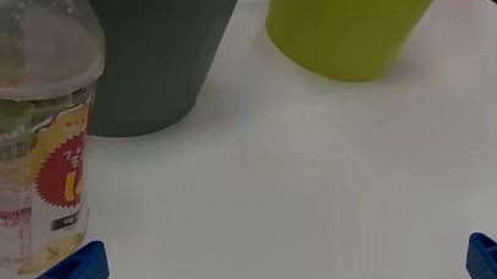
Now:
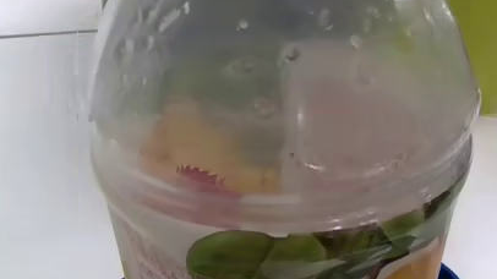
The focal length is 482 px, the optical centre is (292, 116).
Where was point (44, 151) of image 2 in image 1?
out of view
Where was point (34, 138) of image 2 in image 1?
out of view
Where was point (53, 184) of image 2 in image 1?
out of view
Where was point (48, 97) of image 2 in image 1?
out of view
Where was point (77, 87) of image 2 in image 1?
out of view
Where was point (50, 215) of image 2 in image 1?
out of view
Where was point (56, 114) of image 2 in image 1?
out of view
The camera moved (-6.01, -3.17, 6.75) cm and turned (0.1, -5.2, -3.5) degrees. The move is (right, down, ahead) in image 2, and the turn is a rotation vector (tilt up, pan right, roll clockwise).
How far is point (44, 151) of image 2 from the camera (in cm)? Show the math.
Same point in image 1: out of view, so can't triangulate
Depth ≈ 28.6 cm
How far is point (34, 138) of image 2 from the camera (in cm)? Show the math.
Same point in image 1: out of view, so can't triangulate
Depth ≈ 29.0 cm
